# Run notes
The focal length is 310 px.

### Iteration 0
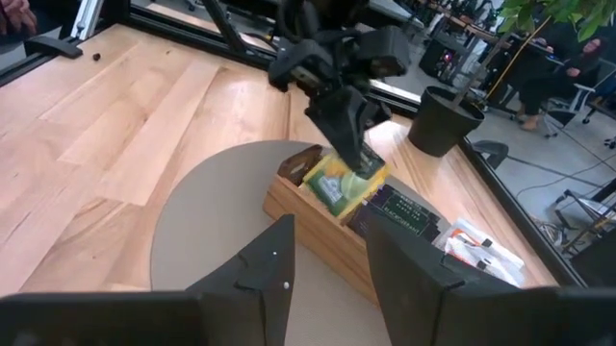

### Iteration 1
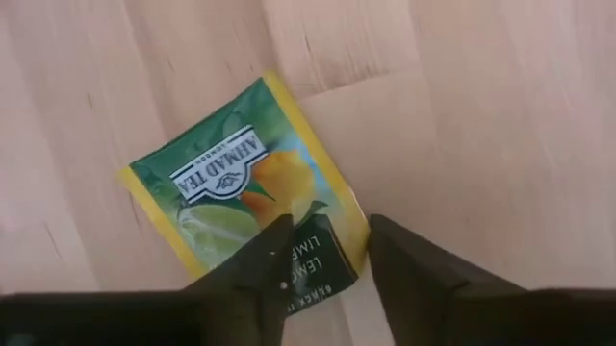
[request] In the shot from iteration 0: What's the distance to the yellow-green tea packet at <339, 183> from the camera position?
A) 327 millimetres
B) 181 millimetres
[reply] A
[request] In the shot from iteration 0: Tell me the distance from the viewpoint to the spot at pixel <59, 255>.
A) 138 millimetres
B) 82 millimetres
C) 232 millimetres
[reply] C
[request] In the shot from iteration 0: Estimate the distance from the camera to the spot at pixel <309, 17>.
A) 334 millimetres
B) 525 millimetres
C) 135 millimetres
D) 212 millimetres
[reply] A
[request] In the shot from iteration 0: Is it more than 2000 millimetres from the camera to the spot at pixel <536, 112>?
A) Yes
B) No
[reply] A
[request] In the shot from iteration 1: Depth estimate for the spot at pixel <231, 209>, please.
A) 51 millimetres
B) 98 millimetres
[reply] B
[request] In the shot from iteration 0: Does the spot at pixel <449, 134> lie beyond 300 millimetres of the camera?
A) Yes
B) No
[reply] A
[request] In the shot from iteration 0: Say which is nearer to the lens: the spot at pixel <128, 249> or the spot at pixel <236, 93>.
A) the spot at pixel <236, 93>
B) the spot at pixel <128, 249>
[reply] B
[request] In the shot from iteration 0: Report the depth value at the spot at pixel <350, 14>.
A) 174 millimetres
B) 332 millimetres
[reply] B
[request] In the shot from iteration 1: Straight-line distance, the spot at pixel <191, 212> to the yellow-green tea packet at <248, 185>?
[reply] 21 millimetres
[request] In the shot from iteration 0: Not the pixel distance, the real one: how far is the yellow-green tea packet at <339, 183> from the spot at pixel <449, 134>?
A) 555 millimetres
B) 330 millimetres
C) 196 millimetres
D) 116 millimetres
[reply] B
